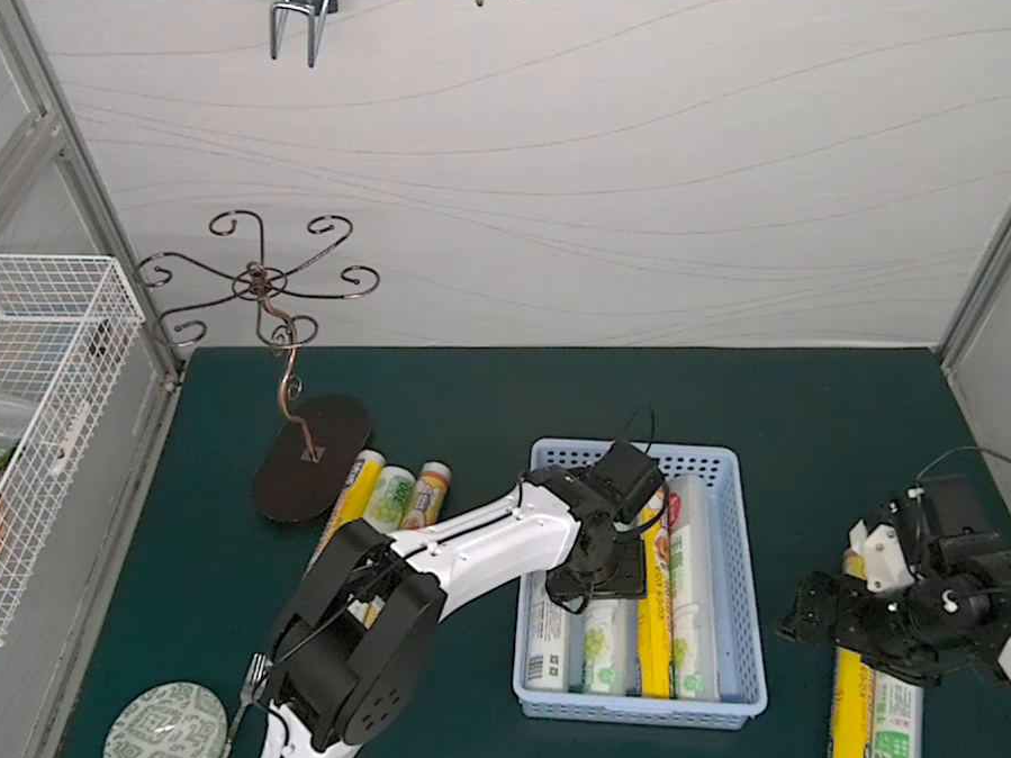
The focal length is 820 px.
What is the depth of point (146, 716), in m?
0.848
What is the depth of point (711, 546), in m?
0.991
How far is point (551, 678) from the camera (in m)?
0.868
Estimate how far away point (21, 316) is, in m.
0.820
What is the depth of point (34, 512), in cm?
64.7
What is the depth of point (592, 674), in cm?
87.2
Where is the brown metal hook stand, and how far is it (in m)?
(300, 478), 1.076 m
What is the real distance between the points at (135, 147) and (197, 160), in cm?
6.9
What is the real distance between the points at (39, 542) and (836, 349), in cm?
104.1
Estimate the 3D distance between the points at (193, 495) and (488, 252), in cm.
50.6
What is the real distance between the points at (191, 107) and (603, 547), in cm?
69.9
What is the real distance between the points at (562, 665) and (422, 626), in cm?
39.8
